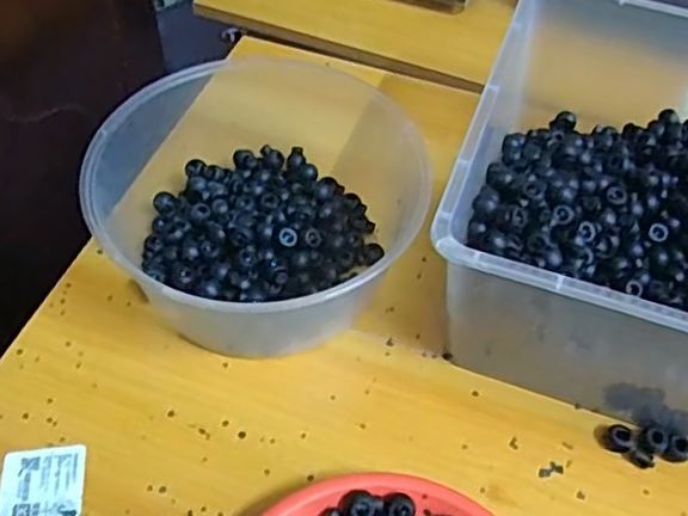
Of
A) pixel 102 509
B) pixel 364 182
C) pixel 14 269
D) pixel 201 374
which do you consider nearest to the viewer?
pixel 102 509

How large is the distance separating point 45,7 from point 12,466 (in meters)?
0.36

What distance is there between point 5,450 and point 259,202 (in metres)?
0.24

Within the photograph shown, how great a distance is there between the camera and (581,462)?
47.5 centimetres

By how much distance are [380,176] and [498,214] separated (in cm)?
12.1

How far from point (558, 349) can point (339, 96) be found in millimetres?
270

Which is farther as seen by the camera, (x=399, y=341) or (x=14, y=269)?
(x=14, y=269)

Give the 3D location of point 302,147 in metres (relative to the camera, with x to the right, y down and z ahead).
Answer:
(-0.035, -0.094, 0.622)

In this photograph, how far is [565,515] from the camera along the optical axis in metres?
0.45

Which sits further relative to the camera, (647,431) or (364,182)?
(364,182)

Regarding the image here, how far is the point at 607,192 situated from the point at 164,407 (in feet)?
1.13

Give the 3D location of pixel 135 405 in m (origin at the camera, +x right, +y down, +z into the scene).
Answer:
(-0.139, 0.099, 0.490)

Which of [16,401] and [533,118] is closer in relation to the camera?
[16,401]

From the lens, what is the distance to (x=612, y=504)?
459 mm

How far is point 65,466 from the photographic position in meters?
0.46

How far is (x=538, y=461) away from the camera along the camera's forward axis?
0.47 metres

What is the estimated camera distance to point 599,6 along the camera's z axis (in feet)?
1.83

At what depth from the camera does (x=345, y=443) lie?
1.568 ft

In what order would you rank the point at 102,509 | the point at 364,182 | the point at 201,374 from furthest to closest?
the point at 364,182 → the point at 201,374 → the point at 102,509

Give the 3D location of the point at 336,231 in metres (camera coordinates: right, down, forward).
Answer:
(-0.006, -0.021, 0.559)

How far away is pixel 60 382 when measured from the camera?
49.7 centimetres

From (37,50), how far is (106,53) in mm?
88

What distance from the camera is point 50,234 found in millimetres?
673
